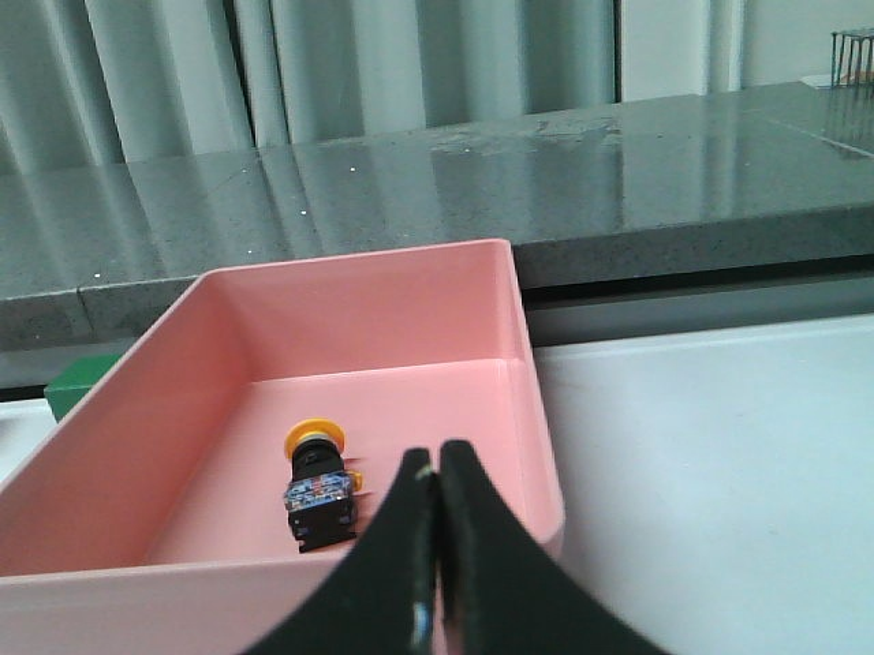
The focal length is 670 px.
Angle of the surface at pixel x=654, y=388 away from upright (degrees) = 90
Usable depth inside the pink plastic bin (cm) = 9.6
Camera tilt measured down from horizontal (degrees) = 25
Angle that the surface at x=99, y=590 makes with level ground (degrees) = 88
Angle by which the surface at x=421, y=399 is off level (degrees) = 0
